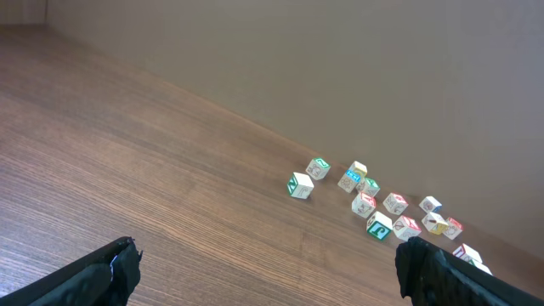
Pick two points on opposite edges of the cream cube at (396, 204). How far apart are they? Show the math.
True size ≈ 4.0 cm
Opposite edges: (387, 197), (403, 210)
Size in pixels = √((403 - 387)² + (210 - 197)²) = 21 px
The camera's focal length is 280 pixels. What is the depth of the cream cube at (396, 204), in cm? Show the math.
Distance = focal length × true size / size in pixels = 280 × 4.0 / 21 = 53.3 cm
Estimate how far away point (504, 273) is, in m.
0.554
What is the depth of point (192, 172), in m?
0.389
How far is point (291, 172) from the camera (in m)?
0.513
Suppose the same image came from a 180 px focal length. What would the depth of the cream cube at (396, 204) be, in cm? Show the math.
Distance = focal length × true size / size in pixels = 180 × 4.0 / 21 = 34.3 cm
